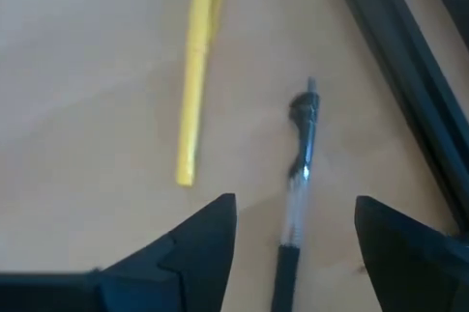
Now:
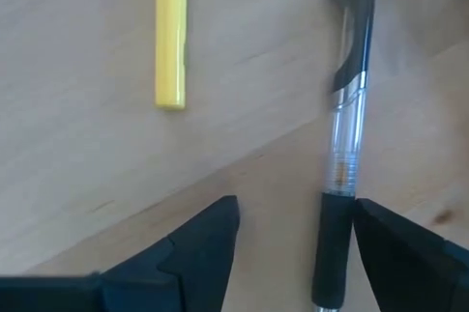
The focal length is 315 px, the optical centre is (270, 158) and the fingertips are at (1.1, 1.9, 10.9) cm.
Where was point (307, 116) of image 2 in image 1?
[272, 192]
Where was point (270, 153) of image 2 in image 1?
[246, 216]
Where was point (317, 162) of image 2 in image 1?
[277, 224]
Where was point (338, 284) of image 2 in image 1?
[288, 305]
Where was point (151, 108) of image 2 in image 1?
[172, 184]
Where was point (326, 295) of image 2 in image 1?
out of view
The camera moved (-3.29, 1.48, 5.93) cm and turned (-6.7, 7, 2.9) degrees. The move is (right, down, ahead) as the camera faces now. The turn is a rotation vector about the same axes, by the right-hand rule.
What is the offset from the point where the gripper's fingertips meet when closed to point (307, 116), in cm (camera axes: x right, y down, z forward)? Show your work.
In image 1: (272, 192)
Lens distortion: small
Without the rotation = (272, 192) rotated by (6.7, -7, -2.9) degrees = (234, 156)
Shift in x = 234 - 307 = -73 px
Pixels from centre = 234 - 270 = -36 px
Depth = (focal length * move right - pixels from centre * move ahead) / shift = (315 * (-3.29) - (-36) * 5.93) / (-73) = (-1036.35 - (-213.48)) / (-73) = -822.87 / (-73) = 11.3 cm
Right of the camera = (x - centre x) * depth / focal length = (307 - 270) * 11.3 / 315 = 1.3 cm
Down from the camera = (y - centre y) * depth / focal length = (116 - 158) * 11.3 / 315 = -1.5 cm
Offset = (right, down, depth) - fingertips = (1.3, -1.5, 11.3) - (1.1, 1.9, 10.9) = (0.2, -3.4, 0.4) cm
Between the fingers? no
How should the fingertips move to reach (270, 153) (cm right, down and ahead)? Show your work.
In image 1: (246, 216)
Lens distortion: small
Without the rotation = (246, 216) rotated by (6.7, -7, -2.9) degrees = (209, 181)
Shift in x = 209 - 270 = -61 px
Pixels from centre = 209 - 270 = -61 px
Depth = (focal length * move right - pixels from centre * move ahead) / shift = (315 * (-3.29) - (-61) * 5.93) / (-61) = (-1036.35 - (-361.73)) / (-61) = -674.62 / (-61) = 11.1 cm
Right of the camera = (x - centre x) * depth / focal length = (270 - 270) * 11.1 / 315 = 0.0 cm
Down from the camera = (y - centre y) * depth / focal length = (153 - 158) * 11.1 / 315 = -0.2 cm
Offset = (right, down, depth) - fingertips = (0.0, -0.2, 11.1) - (1.1, 1.9, 10.9) = (-1.1, -2.1, 0.2) cm
Between the fingers? no
